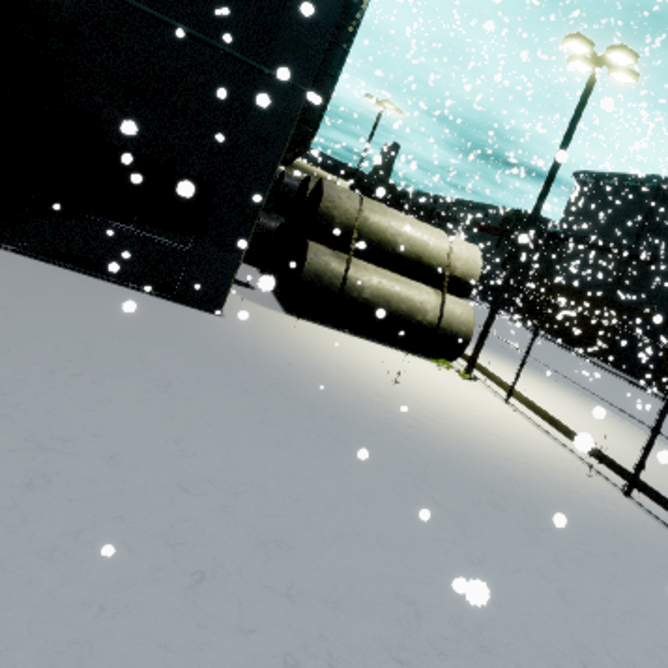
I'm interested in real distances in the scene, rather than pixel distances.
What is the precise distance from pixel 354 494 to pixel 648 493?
8364 mm

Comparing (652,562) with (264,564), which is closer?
(264,564)

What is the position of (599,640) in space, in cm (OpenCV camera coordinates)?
(271, 309, 593)

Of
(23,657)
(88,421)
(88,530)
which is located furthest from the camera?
(88,421)

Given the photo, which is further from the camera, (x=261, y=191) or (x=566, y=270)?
(x=566, y=270)

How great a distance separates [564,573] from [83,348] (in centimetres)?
680

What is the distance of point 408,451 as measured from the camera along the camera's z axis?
930cm

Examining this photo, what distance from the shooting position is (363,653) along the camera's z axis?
466 centimetres

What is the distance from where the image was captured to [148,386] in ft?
26.8

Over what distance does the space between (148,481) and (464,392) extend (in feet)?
34.7

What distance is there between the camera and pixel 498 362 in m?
21.9

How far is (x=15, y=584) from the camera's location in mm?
4283

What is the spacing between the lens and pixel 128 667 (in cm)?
392

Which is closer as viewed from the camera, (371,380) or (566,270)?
(371,380)

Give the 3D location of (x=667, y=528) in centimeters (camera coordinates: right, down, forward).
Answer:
(606, 353, 1031)

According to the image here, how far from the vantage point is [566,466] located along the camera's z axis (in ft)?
38.8

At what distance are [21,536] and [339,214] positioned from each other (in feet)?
43.2

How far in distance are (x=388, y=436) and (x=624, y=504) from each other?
4958 mm

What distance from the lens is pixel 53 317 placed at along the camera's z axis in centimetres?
940

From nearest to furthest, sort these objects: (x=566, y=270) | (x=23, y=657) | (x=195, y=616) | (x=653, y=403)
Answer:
(x=23, y=657)
(x=195, y=616)
(x=653, y=403)
(x=566, y=270)

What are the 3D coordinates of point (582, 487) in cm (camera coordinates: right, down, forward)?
(470, 287, 1086)

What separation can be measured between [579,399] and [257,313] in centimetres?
1238

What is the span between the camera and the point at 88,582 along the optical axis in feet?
14.7
